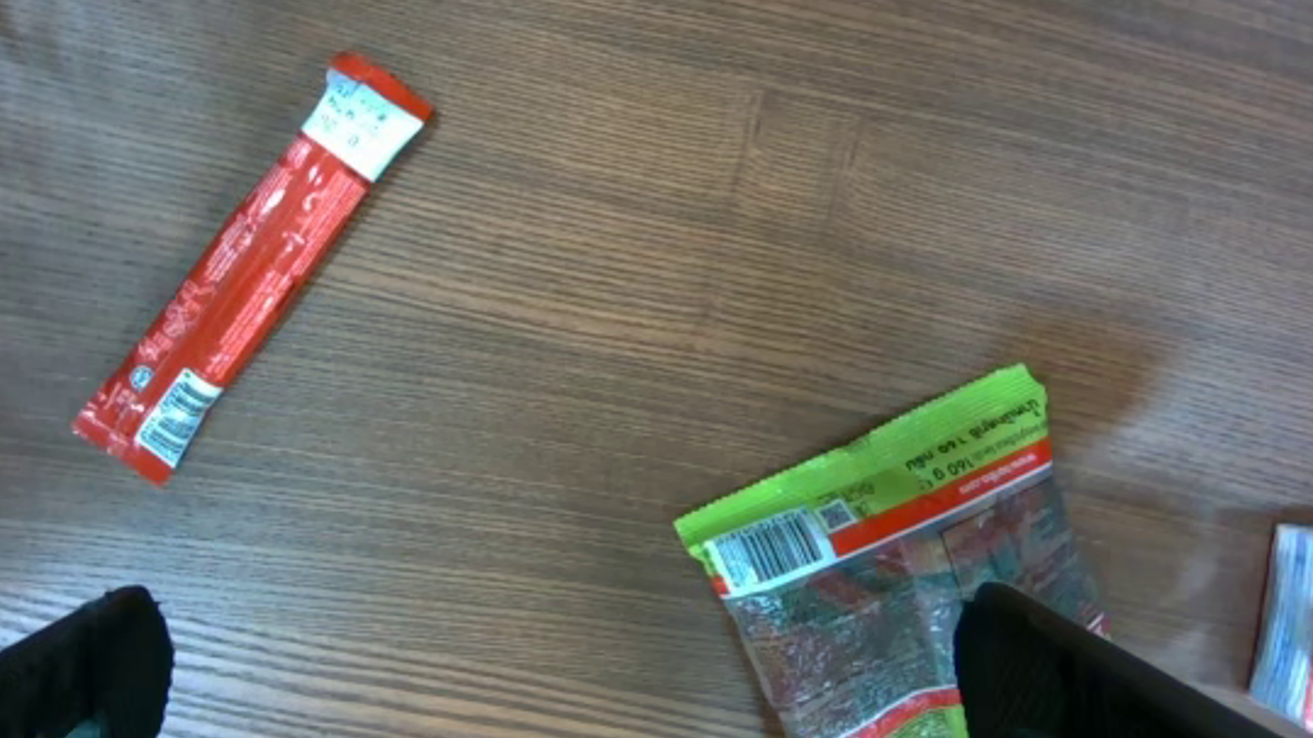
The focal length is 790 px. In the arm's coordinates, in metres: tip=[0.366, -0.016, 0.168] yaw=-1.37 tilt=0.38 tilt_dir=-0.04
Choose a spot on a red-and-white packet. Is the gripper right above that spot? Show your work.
Red-and-white packet: at (140, 420)
Spot straight below the gripper: (514, 403)
Offset right in the picture ≈ -0.121 m
Offset up in the picture ≈ -0.004 m
Picture right, in the arm's axes = (cos(yaw), sin(yaw)) = (cos(-1.37), sin(-1.37)) = (0.199, -0.980)
Picture up, in the arm's axes = (-sin(yaw), cos(yaw)) = (0.980, 0.199)
Move = offset right × picture right + offset up × picture up = -0.121 × (0.199, -0.980) + (-0.004) × (0.980, 0.199) = (-0.028, 0.118) m
New position = tip + move = (0.366, -0.016) + (-0.028, 0.118) = (0.338, 0.102) m
Length of the move = √((-0.028)² + 0.118²) = 0.121 m
Lined up (within 0.02 m)? 0.121 ≥ 0.02, so no
